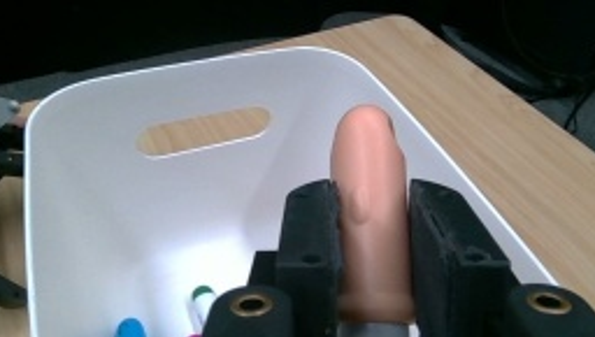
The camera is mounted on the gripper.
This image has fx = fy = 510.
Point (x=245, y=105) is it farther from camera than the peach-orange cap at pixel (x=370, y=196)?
yes
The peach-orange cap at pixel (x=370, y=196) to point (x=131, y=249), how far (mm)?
256 mm
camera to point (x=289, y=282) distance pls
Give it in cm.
7.2 cm
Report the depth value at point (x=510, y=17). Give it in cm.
153.7 cm
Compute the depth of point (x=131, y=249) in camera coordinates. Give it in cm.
32.3 cm
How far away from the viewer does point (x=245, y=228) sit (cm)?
35.6 cm
